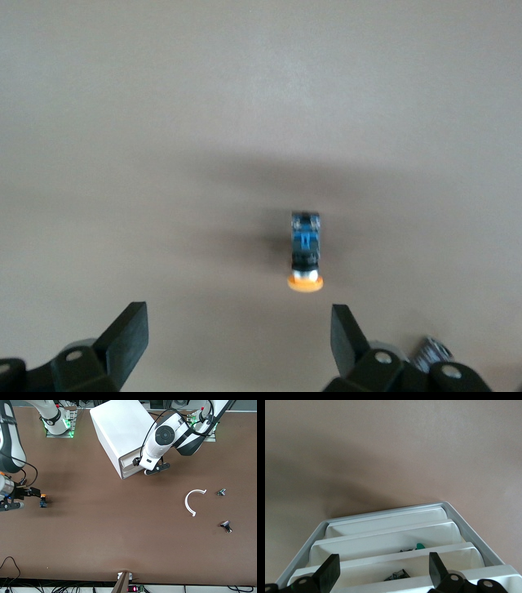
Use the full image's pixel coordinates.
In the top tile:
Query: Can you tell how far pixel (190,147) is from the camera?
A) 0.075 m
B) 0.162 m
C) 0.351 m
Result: C) 0.351 m
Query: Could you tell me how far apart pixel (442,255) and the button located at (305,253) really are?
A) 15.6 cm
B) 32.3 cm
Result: A) 15.6 cm
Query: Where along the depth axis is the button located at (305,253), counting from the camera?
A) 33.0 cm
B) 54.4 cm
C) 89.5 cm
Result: A) 33.0 cm
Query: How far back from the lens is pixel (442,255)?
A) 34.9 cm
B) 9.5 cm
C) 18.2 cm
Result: A) 34.9 cm
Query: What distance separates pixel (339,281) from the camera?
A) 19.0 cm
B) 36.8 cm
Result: B) 36.8 cm
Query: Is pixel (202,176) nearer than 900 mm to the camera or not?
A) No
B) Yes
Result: B) Yes
